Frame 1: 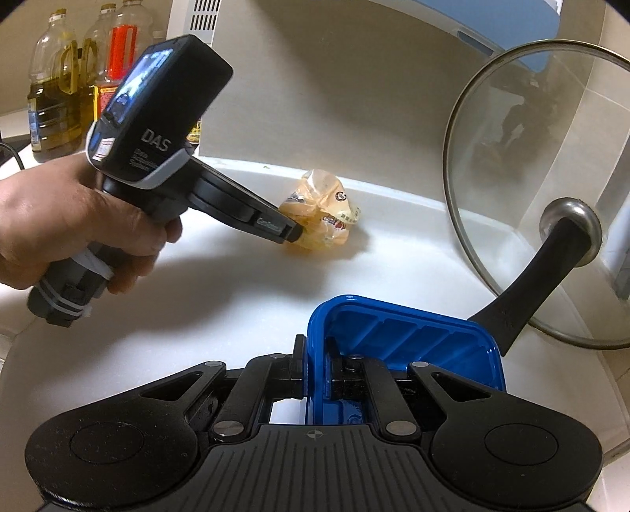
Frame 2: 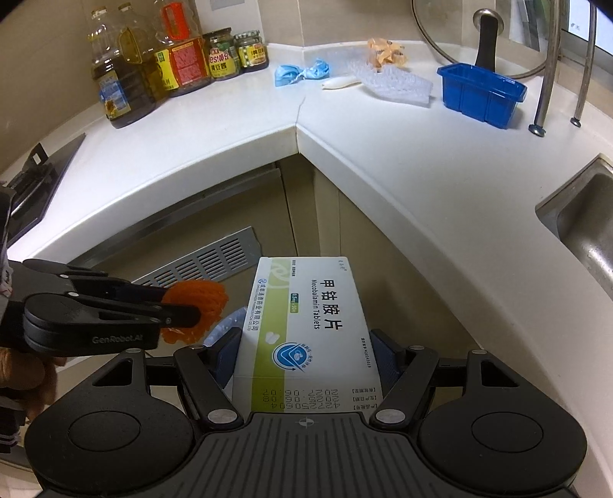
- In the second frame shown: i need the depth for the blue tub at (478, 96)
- 10.6 in, roughly.
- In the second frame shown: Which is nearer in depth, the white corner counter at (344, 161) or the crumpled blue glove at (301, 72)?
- The white corner counter is closest.
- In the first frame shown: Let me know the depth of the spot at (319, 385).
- Its depth is about 4.0 in.
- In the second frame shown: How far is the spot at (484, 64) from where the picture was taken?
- 15.1 in.
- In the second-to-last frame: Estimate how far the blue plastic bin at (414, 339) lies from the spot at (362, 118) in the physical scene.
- I get 9.2 in.
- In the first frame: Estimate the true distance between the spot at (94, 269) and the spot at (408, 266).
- It comes to 12.2 in.
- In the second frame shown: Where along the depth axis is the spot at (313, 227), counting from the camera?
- About 18.5 in.
